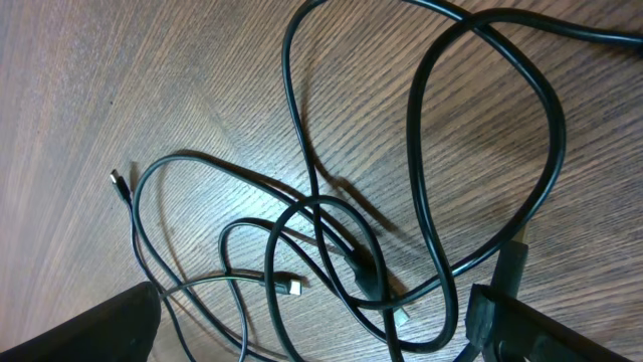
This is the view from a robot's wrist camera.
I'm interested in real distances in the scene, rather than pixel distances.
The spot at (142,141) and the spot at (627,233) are 25.6cm apart.
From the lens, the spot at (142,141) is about 22.3cm away.
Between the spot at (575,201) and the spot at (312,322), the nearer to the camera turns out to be the spot at (575,201).
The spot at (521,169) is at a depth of 11.7cm.
